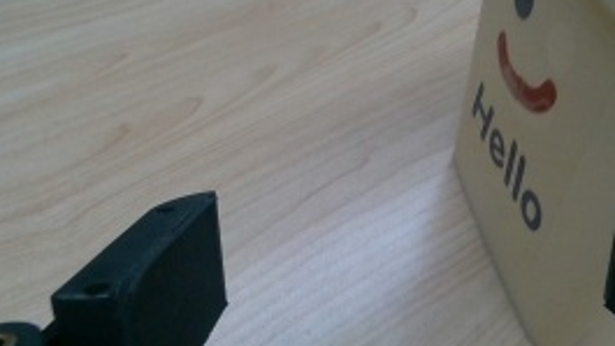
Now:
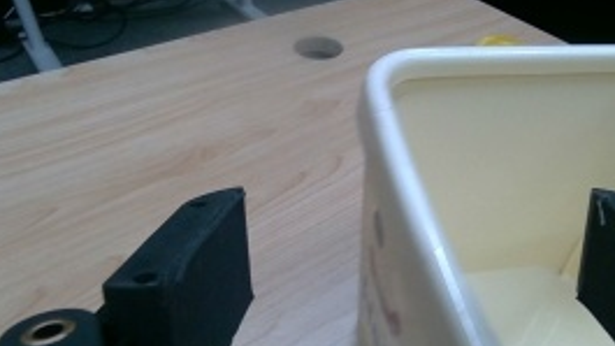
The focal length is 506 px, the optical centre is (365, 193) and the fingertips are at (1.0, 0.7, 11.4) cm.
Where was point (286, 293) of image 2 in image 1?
[377, 130]
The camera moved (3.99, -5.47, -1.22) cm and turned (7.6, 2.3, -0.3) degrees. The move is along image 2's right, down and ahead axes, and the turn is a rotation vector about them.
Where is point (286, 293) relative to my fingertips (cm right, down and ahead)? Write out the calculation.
Same point in image 1: (377, 130)
Lens distortion: small
Corrected for the turn = (377, 130) rotated by (-7.6, -2.3, 0.3) degrees = (357, 197)
Disparity in y = 197 - 293 = -96 px
Pixels from centre = 197 - 193 = 4 px
Depth = (focal length * move down - pixels from centre * move ahead) / disparity = (506 * (-5.47) - 4 * (-1.22)) / (-96) = (-2767.82 - (-4.88)) / (-96) = -2762.94 / (-96) = 28.8 cm
Right of the camera = (x - centre x) * depth / focal length = (286 - 365) * 28.8 / 506 = -4.5 cm
Down from the camera = (y - centre y) * depth / focal length = (293 - 193) * 28.8 / 506 = 5.7 cm
Offset = (right, down, depth) - fingertips = (-4.5, 5.7, 28.8) - (1.0, 0.7, 11.4) = (-5.5, 5.0, 17.4) cm
If I closed now, would that point be between the fingertips? no
